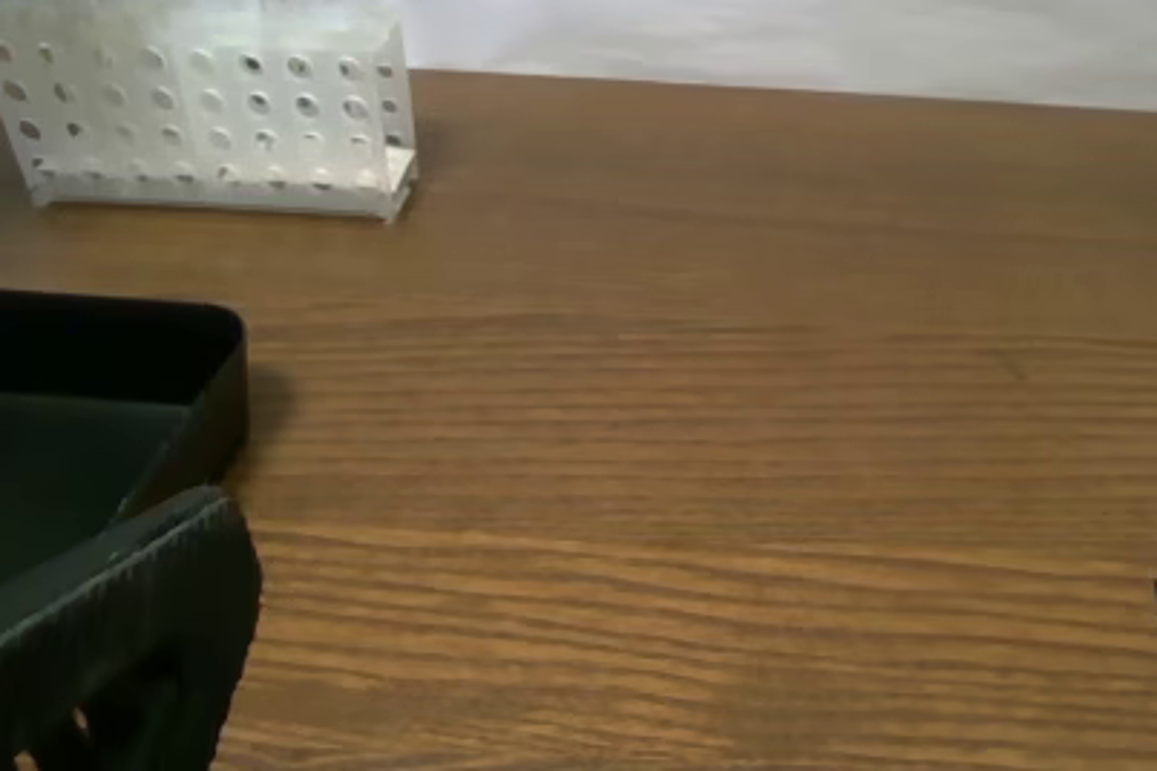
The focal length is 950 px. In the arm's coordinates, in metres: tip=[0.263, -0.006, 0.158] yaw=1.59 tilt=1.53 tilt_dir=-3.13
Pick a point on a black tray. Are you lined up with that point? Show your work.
Black tray: at (4, 412)
Going straight down, the gripper lands: below the picture
Gap right in the picture: about -0.248 m
Gap up in the picture: about 0.189 m
Picture right, in the arm's axes = (cos(yaw), sin(yaw)) = (cos(1.59), sin(1.59)) = (-0.019, 1.000)
Picture up, in the arm's axes = (-sin(yaw), cos(yaw)) = (-1.000, -0.019)
Move = gap right * picture right + gap up * picture up = -0.248 * (-0.019, 1.000) + 0.189 * (-1.000, -0.019) = (-0.184, -0.252) m
Target = tip + move = (0.263, -0.006) + (-0.184, -0.252) = (0.079, -0.258) m
Length of the move = sqrt((-0.184)^2 + (-0.252)^2) = 0.312 m
Lined up (within 0.02 m)? 0.312 >= 0.02, so no
